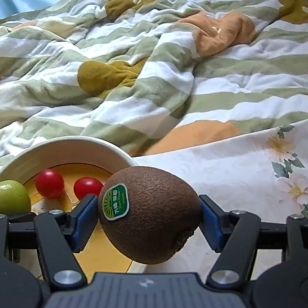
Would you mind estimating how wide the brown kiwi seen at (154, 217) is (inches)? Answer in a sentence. The real width of the brown kiwi seen at (154, 217) is roughly 1.9 inches.
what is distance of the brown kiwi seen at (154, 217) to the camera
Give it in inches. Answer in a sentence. From the lens, the brown kiwi seen at (154, 217) is about 4.4 inches away.
